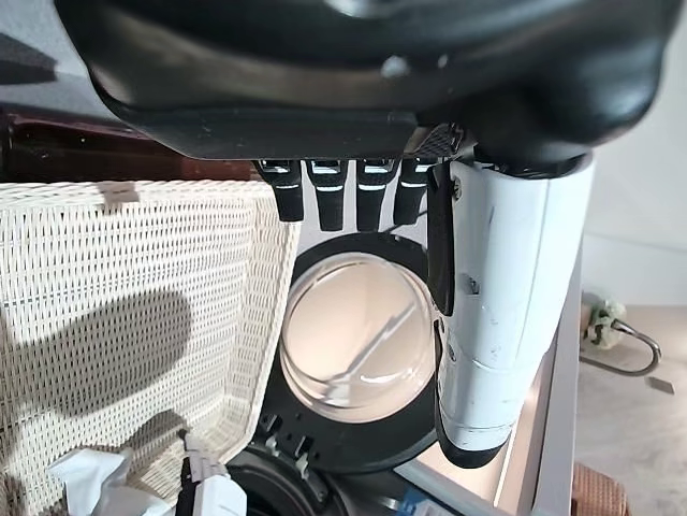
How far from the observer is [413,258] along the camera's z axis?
52.5 cm

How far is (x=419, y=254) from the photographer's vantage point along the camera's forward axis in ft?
1.735

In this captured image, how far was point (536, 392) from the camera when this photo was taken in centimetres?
50.8

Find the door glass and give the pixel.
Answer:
[354,343]

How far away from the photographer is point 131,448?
352 millimetres

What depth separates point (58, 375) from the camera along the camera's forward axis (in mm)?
271
